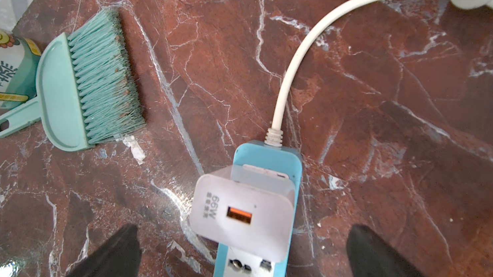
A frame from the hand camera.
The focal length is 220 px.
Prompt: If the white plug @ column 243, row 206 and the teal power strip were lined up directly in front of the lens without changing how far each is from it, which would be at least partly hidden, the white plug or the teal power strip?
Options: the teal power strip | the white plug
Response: the teal power strip

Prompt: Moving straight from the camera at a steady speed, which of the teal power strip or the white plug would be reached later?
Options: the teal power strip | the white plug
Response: the teal power strip

